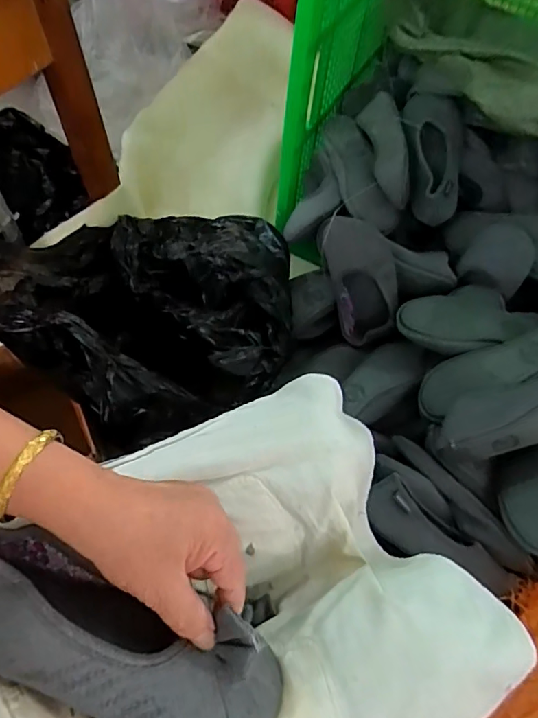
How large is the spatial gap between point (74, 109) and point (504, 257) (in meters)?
0.689

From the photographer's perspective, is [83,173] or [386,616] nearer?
[386,616]

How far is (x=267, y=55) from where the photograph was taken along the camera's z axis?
1327 millimetres

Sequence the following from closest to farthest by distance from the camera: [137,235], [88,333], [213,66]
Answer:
[88,333]
[137,235]
[213,66]

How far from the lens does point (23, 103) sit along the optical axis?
104.6 centimetres

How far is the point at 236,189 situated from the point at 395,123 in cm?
36.4

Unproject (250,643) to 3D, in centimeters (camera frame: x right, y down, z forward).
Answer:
(-1.1, 17.7, 31.4)

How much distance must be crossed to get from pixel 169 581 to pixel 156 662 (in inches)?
2.34

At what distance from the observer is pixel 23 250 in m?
0.792

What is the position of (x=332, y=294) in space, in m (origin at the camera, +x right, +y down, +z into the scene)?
(0.106, -0.108, 0.841)

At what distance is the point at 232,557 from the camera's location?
1.034 feet

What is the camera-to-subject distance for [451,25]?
0.914m

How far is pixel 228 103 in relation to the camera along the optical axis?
1335 mm

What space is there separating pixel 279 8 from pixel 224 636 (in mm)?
1519

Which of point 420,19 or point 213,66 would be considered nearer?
point 420,19

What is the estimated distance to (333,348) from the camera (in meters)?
0.840

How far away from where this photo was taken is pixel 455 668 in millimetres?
345

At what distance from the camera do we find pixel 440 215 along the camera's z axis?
0.805 metres

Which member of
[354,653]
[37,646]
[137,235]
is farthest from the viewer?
[137,235]

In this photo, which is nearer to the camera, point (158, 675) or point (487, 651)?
point (158, 675)

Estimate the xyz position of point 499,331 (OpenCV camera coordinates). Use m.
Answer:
(0.341, -0.041, 0.747)

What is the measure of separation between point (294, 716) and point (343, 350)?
1.884 feet

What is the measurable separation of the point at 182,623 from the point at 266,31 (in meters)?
1.422
